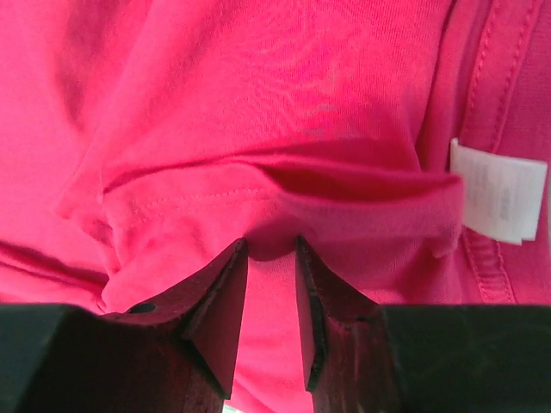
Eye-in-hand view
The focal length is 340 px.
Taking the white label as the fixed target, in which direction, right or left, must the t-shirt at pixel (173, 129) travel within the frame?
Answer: right
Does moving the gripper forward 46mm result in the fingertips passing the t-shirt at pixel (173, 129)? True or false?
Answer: True.
